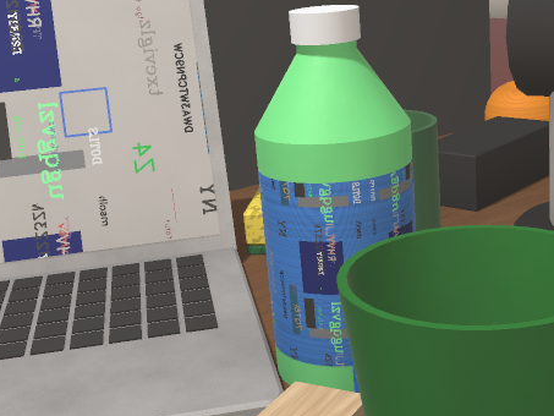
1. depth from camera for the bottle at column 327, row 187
15.8 inches
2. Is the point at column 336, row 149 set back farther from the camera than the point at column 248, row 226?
no
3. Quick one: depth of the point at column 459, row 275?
12.7 inches
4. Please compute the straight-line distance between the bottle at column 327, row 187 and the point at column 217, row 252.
8.0 inches
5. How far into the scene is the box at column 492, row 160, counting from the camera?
26.2 inches
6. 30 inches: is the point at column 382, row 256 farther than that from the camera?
no
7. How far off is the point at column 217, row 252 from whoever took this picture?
23.3 inches
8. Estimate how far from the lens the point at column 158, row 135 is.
23.6 inches
